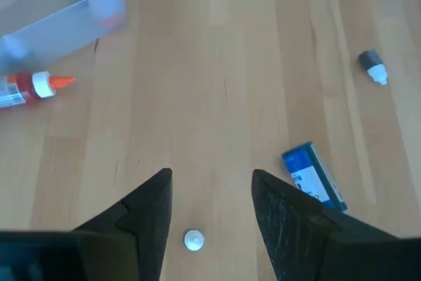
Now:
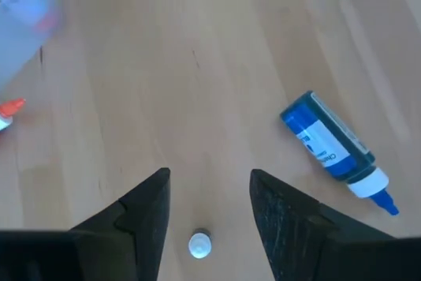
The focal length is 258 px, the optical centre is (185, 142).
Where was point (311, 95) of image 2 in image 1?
[311, 145]
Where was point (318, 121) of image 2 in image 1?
[312, 166]
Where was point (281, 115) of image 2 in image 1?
[283, 155]
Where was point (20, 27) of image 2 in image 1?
[93, 19]
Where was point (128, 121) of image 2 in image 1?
[156, 123]
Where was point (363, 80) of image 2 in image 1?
[350, 147]
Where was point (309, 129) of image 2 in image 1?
[303, 171]
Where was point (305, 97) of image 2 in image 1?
[306, 145]
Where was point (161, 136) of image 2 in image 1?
[180, 142]
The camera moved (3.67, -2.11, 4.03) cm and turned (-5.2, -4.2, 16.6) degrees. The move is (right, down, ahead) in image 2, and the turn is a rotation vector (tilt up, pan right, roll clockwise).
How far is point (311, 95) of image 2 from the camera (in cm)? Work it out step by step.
Match in image 1: (311, 145)
Lens distortion: small
Without the rotation = (311, 145) rotated by (5.2, 4.2, -16.6) degrees = (328, 81)
Shift in x = 328 - 311 = 17 px
Pixels from centre = 328 - 185 = 143 px
Depth = (focal length × move right - pixels from centre × move ahead) / shift = (258 × 3.67 - 143 × 4.03) / 17 = (946.86 - 576.29) / 17 = 370.57 / 17 = 21.8 cm
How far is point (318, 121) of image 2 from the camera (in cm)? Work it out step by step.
Match in image 1: (312, 166)
Lens distortion: small
Without the rotation = (312, 166) rotated by (5.2, 4.2, -16.6) degrees = (335, 102)
Shift in y = 102 - 121 = -19 px
Pixels from centre = 102 - 142 = -40 px
Depth = (focal length × move down - pixels from centre × move ahead) / shift = (258 × (-2.11) - (-40) × 4.03) / (-19) = (-544.38 - (-161.2)) / (-19) = -383.18 / (-19) = 20.2 cm
